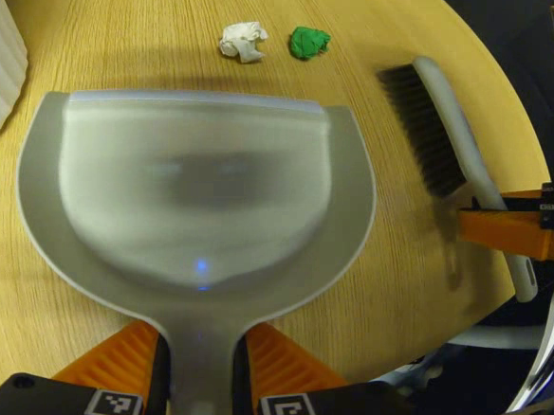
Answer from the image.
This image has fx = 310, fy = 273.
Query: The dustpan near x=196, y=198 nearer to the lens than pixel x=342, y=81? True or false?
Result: true
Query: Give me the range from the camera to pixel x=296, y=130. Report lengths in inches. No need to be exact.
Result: 7in
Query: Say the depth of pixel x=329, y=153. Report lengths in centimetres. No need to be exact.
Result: 19cm
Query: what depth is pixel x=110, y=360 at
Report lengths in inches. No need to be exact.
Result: 3in
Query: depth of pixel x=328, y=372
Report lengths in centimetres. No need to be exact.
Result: 9cm
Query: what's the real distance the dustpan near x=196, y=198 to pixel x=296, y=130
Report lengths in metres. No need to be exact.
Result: 0.08m
